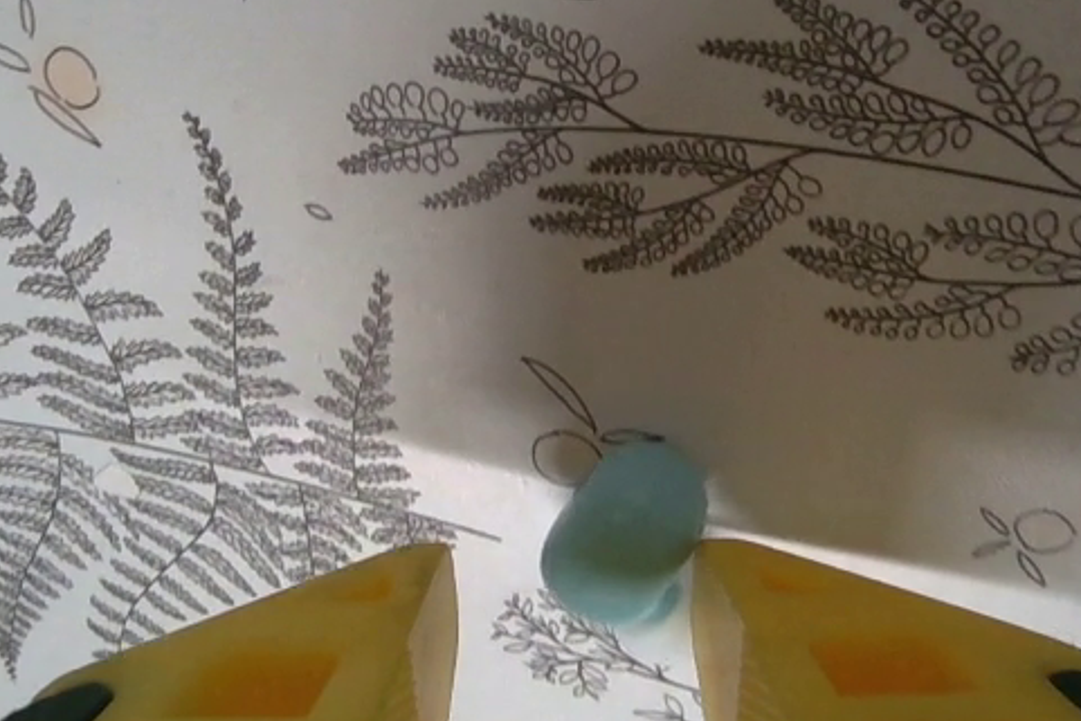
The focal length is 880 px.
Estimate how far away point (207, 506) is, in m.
0.122
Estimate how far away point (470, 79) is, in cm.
9.0
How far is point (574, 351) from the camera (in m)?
0.099
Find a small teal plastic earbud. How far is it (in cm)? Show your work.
Position in the image: (625, 537)
Edge pixels: (595, 618), (656, 444)
Apparent size = √((656 − 595)² + (618 − 444)²) = 184 px
True size ≈ 2.0 cm
Distance = focal length × true size ÷ apparent size = 880 × 2.0 ÷ 184 = 9.6 cm
